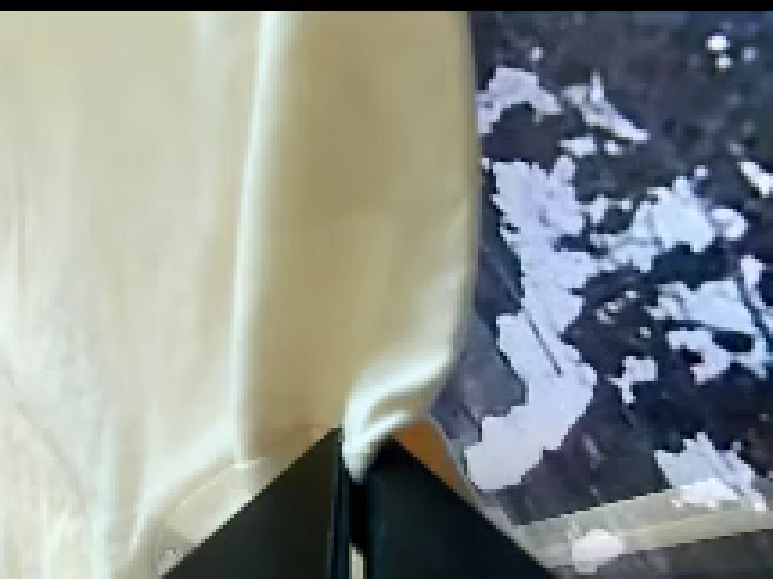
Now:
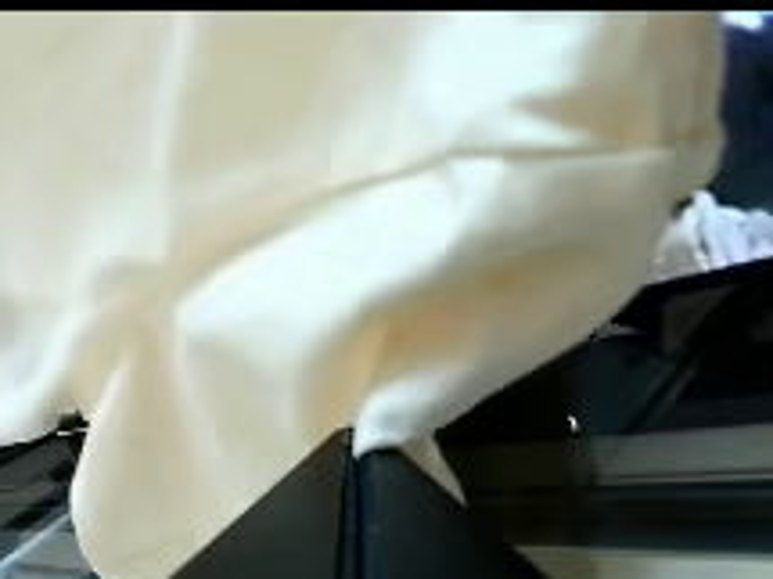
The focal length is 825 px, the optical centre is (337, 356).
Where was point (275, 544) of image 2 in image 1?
on the gripper
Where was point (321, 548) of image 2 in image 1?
on the gripper
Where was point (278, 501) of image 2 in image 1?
on the gripper
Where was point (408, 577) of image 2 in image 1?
on the gripper
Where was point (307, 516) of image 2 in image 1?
on the gripper
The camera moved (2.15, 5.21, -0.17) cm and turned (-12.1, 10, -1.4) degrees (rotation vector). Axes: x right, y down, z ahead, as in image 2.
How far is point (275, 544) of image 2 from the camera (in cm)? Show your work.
Match in image 1: it moves with the camera, so can't triangulate
Estimated depth ≈ 11.4 cm
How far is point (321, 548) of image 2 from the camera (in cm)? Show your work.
Match in image 1: it moves with the camera, so can't triangulate
Estimated depth ≈ 11.3 cm
